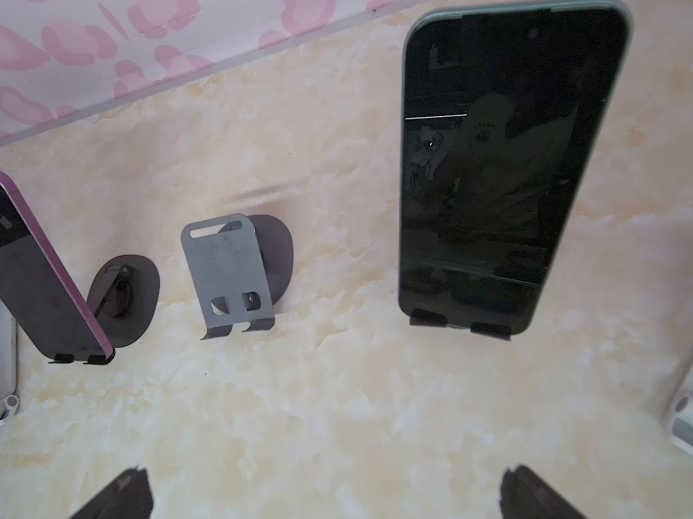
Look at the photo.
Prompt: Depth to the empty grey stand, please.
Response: approx. 10.6 in

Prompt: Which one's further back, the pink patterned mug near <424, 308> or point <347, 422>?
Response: not in the image

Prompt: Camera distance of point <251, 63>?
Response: approx. 15.1 in

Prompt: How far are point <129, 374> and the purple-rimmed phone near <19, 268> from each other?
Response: approx. 4.5 in

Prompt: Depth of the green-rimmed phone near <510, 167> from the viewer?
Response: approx. 6.1 in

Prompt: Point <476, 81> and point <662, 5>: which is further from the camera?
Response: point <662, 5>

